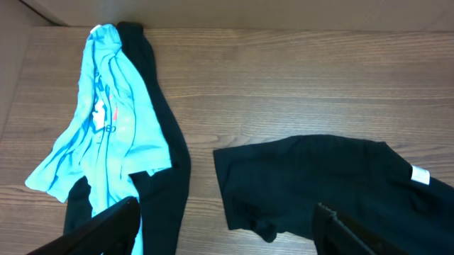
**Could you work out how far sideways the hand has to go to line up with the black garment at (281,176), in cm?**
Close to 10.0 cm right.

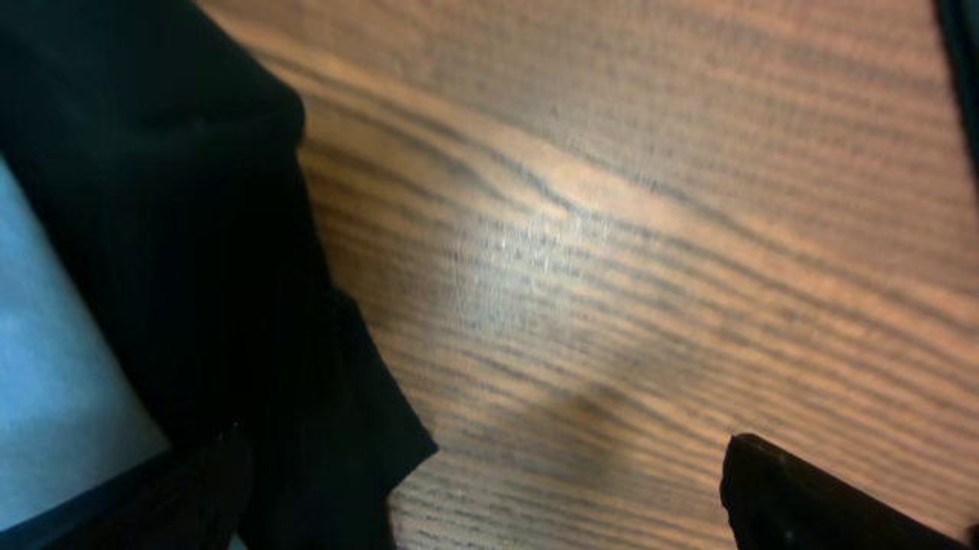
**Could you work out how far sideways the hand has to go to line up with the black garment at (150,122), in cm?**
Close to 7.5 cm left.

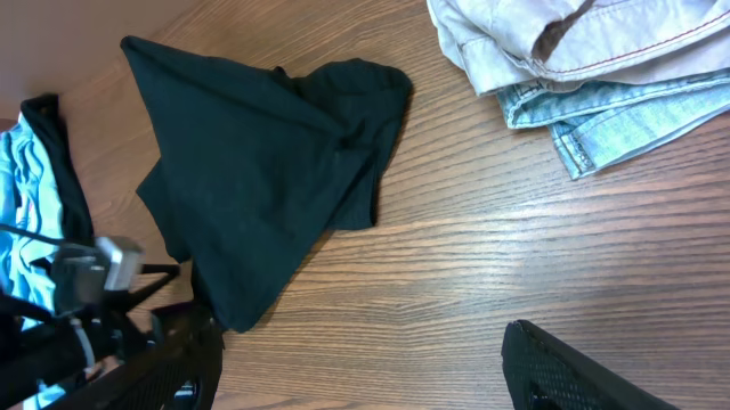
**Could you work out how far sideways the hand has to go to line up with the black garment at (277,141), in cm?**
Close to 9.3 cm left.

